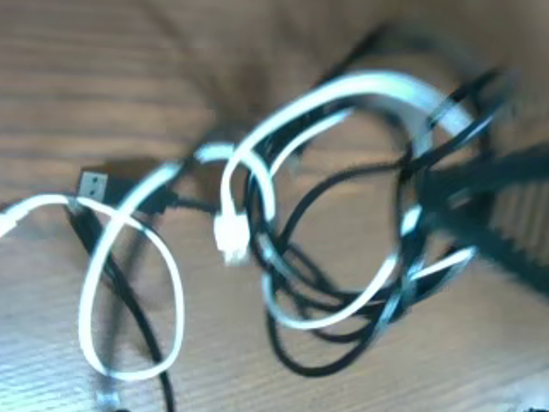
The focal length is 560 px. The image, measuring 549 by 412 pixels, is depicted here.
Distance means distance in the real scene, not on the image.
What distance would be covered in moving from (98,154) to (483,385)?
304 millimetres

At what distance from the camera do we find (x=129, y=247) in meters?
0.28

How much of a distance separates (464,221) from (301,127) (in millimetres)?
162

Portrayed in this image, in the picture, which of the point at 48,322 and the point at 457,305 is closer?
the point at 48,322

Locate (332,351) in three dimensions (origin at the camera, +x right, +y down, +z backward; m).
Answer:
(0.035, 0.088, -0.329)

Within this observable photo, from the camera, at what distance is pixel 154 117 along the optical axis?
0.29 m

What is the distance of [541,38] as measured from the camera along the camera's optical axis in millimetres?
429

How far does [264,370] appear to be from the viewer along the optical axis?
1.008ft

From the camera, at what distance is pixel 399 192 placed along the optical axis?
0.35m

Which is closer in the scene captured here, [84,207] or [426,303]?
[84,207]

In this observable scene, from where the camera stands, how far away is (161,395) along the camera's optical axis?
0.28 meters

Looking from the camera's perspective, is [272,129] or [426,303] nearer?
[272,129]

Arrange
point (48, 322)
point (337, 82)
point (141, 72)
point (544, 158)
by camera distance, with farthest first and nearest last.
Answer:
point (337, 82)
point (141, 72)
point (48, 322)
point (544, 158)

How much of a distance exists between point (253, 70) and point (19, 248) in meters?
0.15

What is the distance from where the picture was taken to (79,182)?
269 millimetres

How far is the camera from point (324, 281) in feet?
1.07

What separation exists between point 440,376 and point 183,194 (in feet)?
0.71

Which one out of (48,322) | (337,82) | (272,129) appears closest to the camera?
(48,322)

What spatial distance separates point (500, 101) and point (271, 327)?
24.2 centimetres

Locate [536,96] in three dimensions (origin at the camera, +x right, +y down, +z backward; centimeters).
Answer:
(20.6, -8.6, -42.4)

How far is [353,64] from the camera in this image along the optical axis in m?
0.34

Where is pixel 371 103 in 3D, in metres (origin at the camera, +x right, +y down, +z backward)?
(0.062, -0.064, -0.349)

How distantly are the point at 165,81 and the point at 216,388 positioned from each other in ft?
0.53
